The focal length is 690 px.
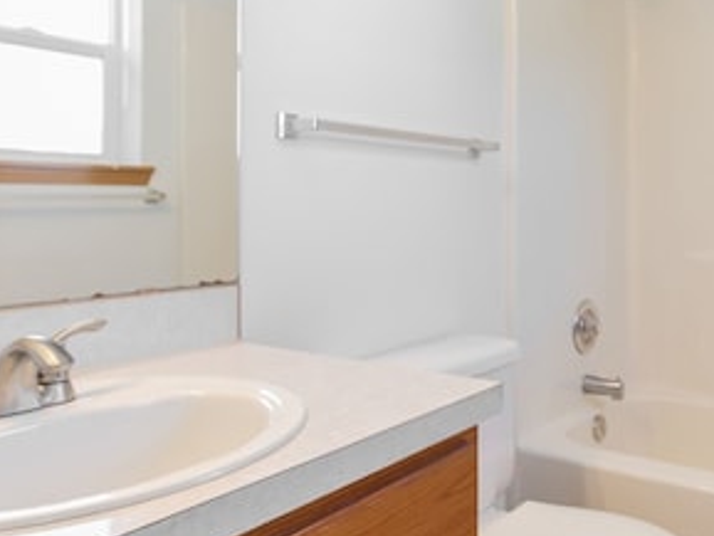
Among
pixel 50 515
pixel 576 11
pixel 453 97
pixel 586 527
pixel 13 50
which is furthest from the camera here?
pixel 576 11

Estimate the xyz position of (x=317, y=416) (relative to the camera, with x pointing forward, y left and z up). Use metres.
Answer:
(0.87, 0.04, -0.17)

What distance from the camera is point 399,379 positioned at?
1.01m

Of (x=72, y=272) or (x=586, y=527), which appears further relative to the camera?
(x=586, y=527)

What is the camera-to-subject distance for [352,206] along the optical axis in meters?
1.56

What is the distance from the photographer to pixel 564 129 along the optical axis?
7.09 feet

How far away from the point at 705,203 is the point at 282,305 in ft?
5.48

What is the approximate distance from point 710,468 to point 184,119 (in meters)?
2.05

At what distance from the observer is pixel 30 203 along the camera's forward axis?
1.15m

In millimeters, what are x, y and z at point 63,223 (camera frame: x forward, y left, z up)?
(1181, 421, 75)

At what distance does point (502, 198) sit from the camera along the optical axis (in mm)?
1945

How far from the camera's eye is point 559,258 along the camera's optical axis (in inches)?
85.9

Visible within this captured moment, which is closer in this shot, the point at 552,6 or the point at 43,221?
the point at 43,221

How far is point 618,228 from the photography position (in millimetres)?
2466

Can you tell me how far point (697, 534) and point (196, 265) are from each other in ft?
4.43

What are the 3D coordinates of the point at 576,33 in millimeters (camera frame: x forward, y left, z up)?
(2193, -741, 797)

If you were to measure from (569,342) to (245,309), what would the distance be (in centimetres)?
123

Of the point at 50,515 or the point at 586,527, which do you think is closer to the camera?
the point at 50,515

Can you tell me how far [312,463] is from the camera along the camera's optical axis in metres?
0.73

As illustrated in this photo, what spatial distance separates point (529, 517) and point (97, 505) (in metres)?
1.08

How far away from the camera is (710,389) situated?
2332mm

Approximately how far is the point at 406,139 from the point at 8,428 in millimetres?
986

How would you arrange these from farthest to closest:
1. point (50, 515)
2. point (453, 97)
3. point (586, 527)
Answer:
point (453, 97) > point (586, 527) > point (50, 515)
